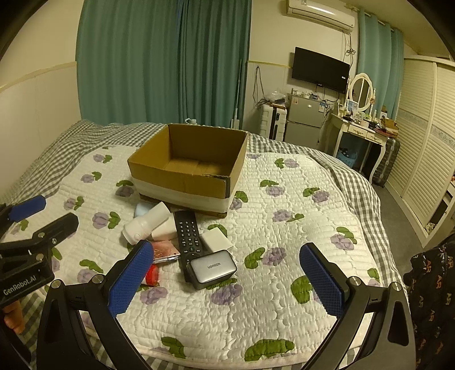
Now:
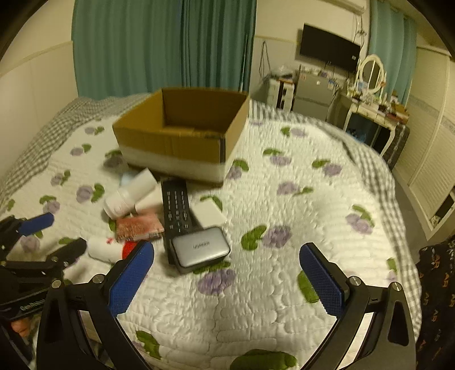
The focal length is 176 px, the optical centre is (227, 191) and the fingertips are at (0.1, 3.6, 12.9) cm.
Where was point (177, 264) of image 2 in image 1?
[195, 281]
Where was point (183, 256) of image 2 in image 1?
[200, 275]
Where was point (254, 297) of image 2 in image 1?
[258, 303]
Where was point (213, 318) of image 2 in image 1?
[227, 322]
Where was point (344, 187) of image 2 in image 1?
[331, 212]
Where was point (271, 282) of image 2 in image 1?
[271, 291]
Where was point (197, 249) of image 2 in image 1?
[211, 269]
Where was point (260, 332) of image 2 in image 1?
[265, 327]
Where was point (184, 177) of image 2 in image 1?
[194, 209]
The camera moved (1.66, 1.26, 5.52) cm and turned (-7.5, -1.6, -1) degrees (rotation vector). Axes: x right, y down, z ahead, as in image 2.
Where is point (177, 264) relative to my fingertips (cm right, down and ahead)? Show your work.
In image 1: (195, 281)
Lens distortion: large, but it mostly cancels out here
Corrected for the turn = (195, 281) rotated by (7.5, 1.6, 1) degrees = (200, 253)
Disparity in x = 200 - 177 = 23 px
Pixels from centre = 200 - 227 = -27 px
Depth = (focal length · move right - pixels from centre · move ahead) / disparity = (176 · 1.66 - (-27) · 5.52) / 23 = (292.16 - (-149.04)) / 23 = 441.2 / 23 = 19.2 cm
Right of the camera ≈ -5.9 cm
Down from the camera ≈ 8.8 cm
From the fingertips = (right, down, depth) - fingertips = (-5.9, 8.8, 19.2) - (0.1, 3.6, 12.9) = (-6.0, 5.2, 6.3) cm
Between the fingers? no
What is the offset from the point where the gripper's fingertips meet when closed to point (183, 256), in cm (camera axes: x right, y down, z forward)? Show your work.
In image 1: (200, 275)
Lens distortion: small
Corrected for the turn = (200, 275) rotated by (7.5, 1.6, 1) degrees = (205, 248)
Disparity in x = 205 - 183 = 22 px
Pixels from centre = 205 - 227 = -22 px
Depth = (focal length · move right - pixels from centre · move ahead) / disparity = (176 · 1.66 - (-22) · 5.52) / 22 = (292.16 - (-121.44)) / 22 = 413.6 / 22 = 18.8 cm
Right of the camera ≈ -5.0 cm
Down from the camera ≈ 7.5 cm
From the fingertips = (right, down, depth) - fingertips = (-5.0, 7.5, 18.8) - (0.1, 3.6, 12.9) = (-5.1, 3.9, 5.9) cm
Between the fingers? no
